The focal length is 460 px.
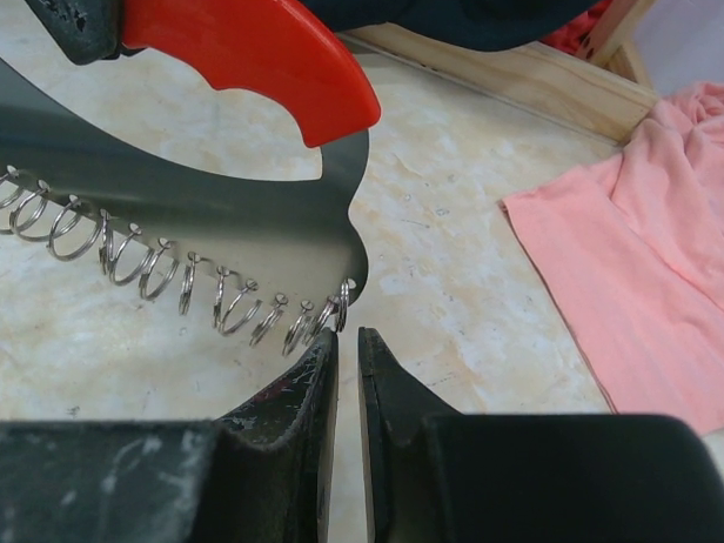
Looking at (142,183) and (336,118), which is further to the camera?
(142,183)

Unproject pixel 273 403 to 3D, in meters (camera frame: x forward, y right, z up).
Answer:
(0.086, -0.017, -0.025)

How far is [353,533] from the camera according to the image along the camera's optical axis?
180mm

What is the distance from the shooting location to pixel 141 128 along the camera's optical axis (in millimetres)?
269

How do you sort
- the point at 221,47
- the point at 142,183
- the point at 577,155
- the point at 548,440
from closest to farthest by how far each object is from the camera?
the point at 548,440 < the point at 221,47 < the point at 142,183 < the point at 577,155

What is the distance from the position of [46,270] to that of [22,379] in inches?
2.01

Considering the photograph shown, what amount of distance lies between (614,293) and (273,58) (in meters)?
0.28

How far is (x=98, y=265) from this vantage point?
21.2 cm

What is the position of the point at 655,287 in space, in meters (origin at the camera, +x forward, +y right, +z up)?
(0.312, 0.201, -0.011)

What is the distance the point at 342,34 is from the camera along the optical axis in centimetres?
38.9

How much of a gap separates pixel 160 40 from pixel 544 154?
350 millimetres

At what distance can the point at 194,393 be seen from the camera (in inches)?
7.59

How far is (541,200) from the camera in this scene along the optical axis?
33.1 cm

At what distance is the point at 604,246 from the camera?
1.052ft

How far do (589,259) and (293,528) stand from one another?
0.31 metres

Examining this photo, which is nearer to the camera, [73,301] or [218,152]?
[73,301]

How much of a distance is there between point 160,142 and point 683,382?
344mm

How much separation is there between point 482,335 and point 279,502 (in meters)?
0.22

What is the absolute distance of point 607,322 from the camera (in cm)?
28.8

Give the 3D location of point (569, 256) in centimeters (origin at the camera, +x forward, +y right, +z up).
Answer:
(31.2, 14.1, 1.0)

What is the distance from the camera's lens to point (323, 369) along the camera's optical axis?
0.349 ft

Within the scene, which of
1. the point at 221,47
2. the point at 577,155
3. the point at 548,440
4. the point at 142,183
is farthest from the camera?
the point at 577,155

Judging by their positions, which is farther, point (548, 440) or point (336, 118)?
point (336, 118)
